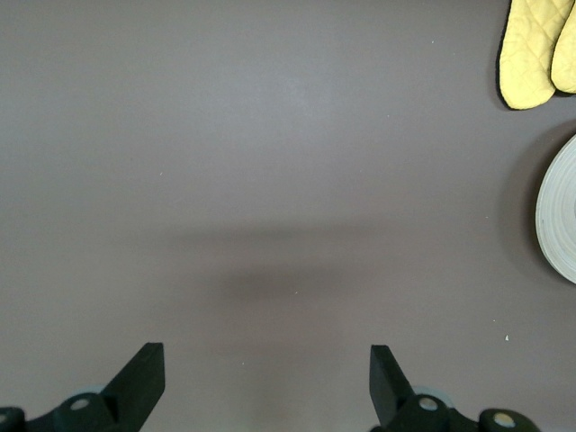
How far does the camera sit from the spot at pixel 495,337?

About 24.8 inches

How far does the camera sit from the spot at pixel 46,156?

About 21.4 inches

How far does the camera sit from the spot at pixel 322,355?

About 24.5 inches

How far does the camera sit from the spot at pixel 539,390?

About 25.7 inches

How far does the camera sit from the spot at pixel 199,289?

About 23.2 inches

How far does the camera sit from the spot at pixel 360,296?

About 23.8 inches

